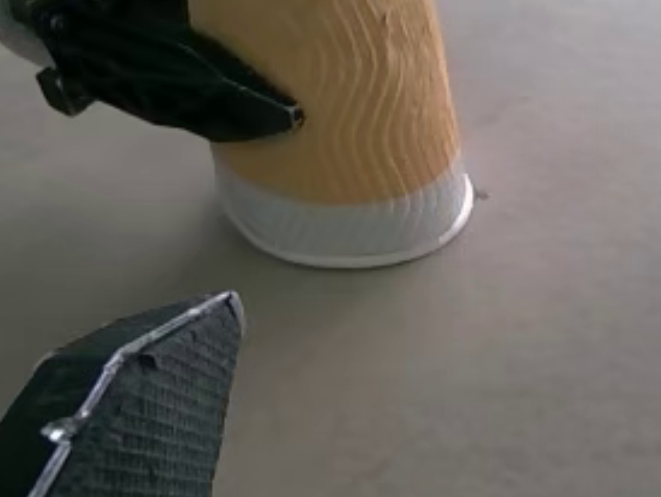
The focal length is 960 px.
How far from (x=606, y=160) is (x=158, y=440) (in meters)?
0.206

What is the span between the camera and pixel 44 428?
0.241 feet

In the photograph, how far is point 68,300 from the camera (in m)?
0.273

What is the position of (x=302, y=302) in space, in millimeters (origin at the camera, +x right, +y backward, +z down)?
(-6, -247, 14)

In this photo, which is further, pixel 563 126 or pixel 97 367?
pixel 563 126

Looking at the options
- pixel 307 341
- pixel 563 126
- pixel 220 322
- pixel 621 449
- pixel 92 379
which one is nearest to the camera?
pixel 92 379

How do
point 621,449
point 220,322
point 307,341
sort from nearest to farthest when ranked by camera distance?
1. point 220,322
2. point 621,449
3. point 307,341

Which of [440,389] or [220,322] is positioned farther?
[440,389]

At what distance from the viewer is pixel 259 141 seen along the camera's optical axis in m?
0.252

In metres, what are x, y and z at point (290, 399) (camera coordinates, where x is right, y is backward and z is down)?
(-0.008, -0.222, 0.034)

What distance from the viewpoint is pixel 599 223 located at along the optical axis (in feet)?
0.797

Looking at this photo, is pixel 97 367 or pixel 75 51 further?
pixel 75 51

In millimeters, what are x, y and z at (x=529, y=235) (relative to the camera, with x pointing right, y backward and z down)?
(52, -246, -3)

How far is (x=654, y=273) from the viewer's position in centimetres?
22.3

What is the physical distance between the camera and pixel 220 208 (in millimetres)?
290

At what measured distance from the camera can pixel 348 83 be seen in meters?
0.235

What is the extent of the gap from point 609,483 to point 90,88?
177 millimetres

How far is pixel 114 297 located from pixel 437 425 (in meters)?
0.105

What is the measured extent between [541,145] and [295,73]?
0.083m

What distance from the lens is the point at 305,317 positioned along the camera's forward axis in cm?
24.2

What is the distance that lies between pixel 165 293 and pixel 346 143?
2.52 inches

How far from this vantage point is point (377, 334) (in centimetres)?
23.1
